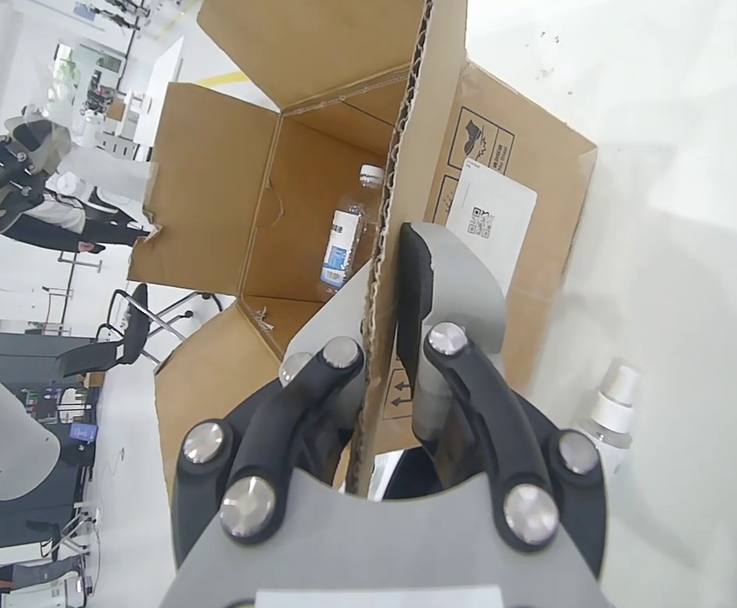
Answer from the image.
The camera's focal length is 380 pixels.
The spot at (118,34) is farther from the camera than the spot at (154,213) by 486 cm.
The nearer to the camera, of the spot at (109,394) and the spot at (646,121), is the spot at (646,121).
The camera's distance to the spot at (133,489) comes out to 337 cm.
